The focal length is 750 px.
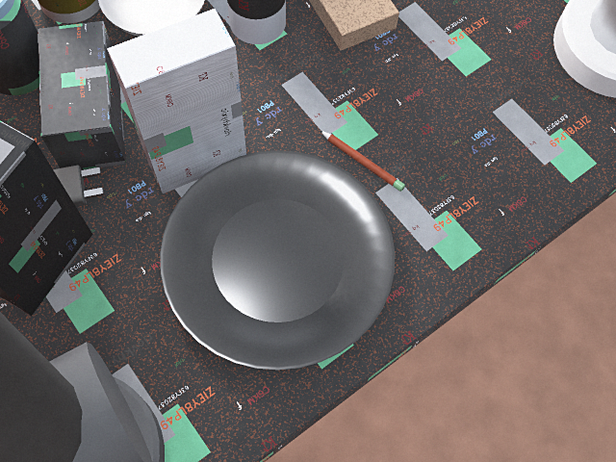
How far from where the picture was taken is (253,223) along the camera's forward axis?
695 millimetres

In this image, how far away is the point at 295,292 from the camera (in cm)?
67.0

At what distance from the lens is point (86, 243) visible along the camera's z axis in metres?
0.69

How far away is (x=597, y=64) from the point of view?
0.74 meters

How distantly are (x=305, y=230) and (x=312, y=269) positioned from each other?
3.9cm

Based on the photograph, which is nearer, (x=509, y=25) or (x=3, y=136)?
(x=3, y=136)

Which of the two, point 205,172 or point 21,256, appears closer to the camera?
point 21,256

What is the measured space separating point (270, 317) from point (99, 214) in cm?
19.1

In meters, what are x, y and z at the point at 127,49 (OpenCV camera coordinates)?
(-0.135, -0.136, 0.557)

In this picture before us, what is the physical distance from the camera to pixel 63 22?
0.78 meters

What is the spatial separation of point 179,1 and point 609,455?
975 mm

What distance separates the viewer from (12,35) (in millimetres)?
671

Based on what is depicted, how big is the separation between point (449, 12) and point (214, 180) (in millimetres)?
321

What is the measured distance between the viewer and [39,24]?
78.2 cm

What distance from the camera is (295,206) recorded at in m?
0.70

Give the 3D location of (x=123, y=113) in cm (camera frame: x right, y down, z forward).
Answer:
(-18.4, -11.8, 74.3)

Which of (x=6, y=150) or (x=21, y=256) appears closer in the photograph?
(x=6, y=150)
